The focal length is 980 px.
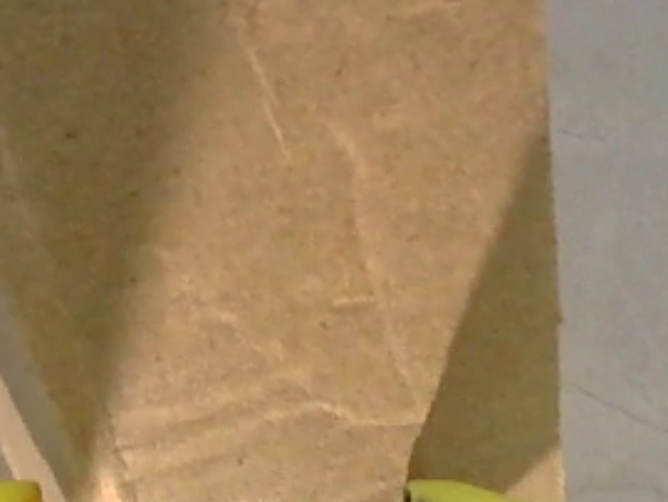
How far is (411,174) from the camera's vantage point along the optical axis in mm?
87

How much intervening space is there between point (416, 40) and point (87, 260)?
3.3 cm

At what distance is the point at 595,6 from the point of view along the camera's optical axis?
358 millimetres

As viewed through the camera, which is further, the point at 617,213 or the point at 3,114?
the point at 617,213

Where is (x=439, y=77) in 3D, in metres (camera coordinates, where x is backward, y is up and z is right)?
(-0.084, 0.015, 0.009)

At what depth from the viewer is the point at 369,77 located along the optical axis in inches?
3.19

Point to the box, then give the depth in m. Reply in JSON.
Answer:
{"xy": [243, 63], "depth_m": 0.076}

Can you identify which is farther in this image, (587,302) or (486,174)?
(587,302)

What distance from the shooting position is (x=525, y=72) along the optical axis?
0.087m

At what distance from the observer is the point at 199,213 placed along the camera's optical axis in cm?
7.9

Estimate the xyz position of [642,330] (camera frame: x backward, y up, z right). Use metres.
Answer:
(-0.326, -0.024, 0.097)

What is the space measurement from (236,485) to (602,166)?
0.902ft

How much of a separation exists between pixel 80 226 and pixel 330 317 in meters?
0.025

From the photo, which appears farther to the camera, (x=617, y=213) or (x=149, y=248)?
(x=617, y=213)

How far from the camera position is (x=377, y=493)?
0.100 m

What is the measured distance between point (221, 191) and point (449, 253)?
0.024 metres

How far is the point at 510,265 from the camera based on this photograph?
0.096 metres

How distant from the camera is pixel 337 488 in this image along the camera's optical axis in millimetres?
98
